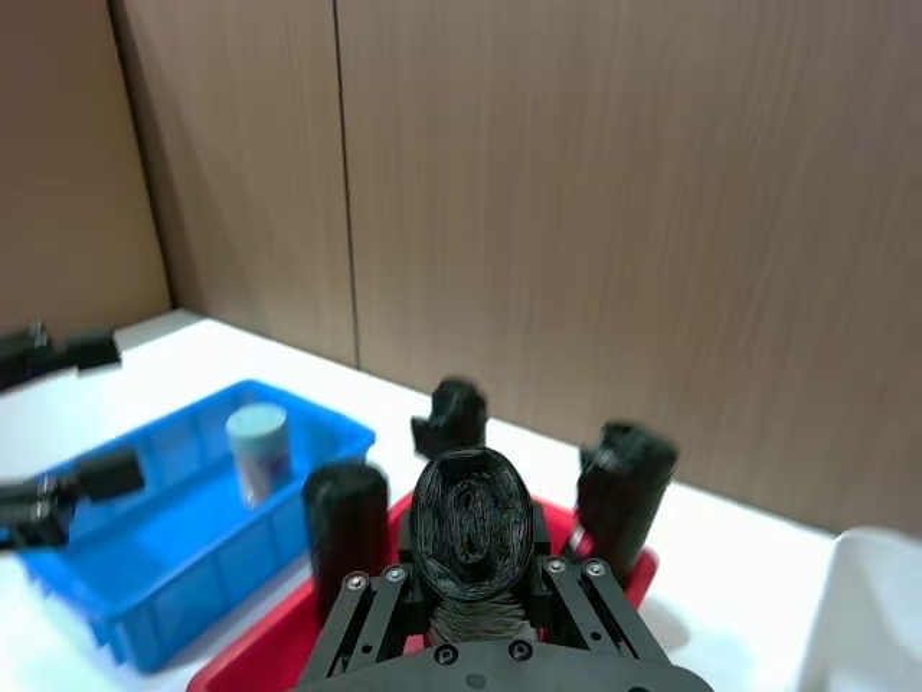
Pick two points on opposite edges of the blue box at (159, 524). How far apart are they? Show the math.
Actual size ≈ 23.7 cm
Edge pixels: (65, 600), (312, 404)
Size in pixels = √((312 - 65)² + (600 - 404)²) = 315 px
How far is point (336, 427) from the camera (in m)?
0.516
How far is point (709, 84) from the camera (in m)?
0.422
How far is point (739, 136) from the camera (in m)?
0.424
